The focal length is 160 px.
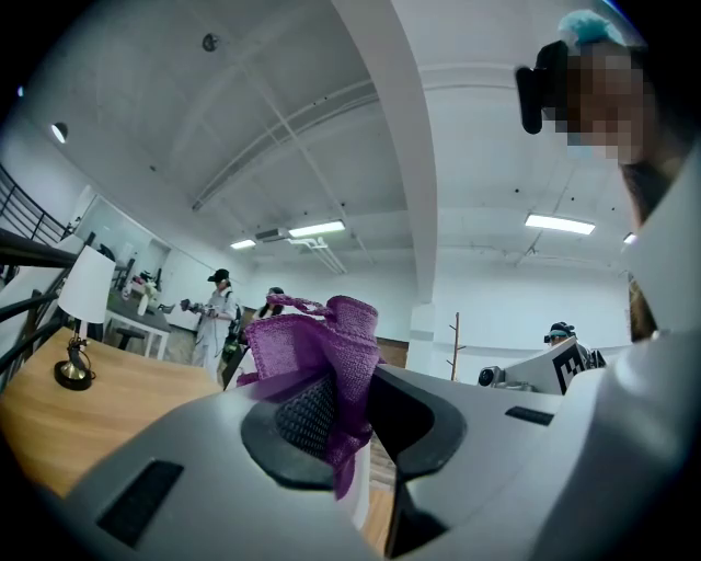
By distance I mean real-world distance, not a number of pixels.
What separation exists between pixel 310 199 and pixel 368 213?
1.163 meters

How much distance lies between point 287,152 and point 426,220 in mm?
2240

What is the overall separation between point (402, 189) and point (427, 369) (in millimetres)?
2971

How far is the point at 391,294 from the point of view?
3.453 metres

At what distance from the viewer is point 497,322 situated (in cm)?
233.8

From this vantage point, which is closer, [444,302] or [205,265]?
[444,302]

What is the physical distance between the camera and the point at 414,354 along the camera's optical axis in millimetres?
2643

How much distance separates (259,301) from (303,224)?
10.014 ft

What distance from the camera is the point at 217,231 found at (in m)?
4.500

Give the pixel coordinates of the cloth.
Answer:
[317,352]

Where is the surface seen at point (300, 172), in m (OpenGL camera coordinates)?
(-0.799, 1.841, -2.430)

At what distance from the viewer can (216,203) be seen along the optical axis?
3.491 m

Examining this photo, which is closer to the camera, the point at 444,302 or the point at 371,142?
the point at 371,142

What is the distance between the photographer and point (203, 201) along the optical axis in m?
3.250

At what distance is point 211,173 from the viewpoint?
2.633 metres

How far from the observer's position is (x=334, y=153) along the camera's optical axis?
2.026 meters

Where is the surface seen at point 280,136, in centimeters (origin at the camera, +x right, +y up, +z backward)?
(-99.0, 214.6, -186.9)
